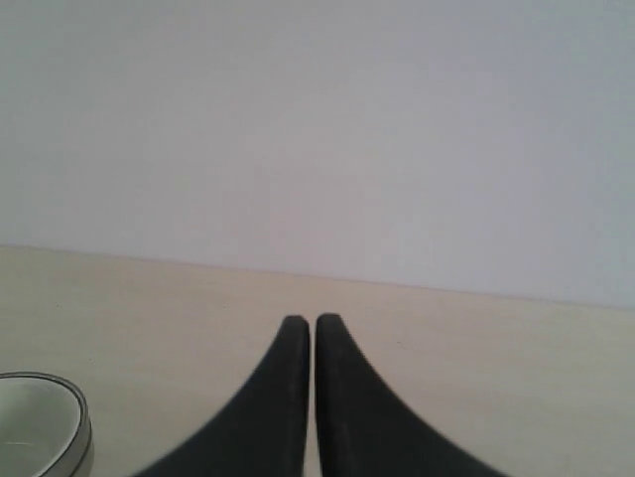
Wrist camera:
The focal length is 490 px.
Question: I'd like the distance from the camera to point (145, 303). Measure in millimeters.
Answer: 637 mm or so.

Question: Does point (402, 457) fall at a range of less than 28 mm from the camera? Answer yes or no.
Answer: No

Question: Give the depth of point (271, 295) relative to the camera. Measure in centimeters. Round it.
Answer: Depth: 67 cm.

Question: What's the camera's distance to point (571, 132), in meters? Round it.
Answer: The camera is 0.60 m from point (571, 132).

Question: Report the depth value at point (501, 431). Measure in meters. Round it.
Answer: I'd say 0.43 m.

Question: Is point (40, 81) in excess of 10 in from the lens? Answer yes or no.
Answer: Yes

